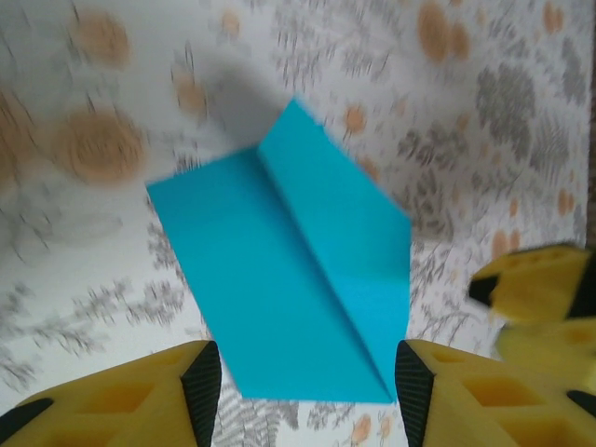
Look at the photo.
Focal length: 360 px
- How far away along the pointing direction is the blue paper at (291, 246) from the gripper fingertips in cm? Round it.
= 9
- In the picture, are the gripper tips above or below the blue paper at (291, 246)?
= below
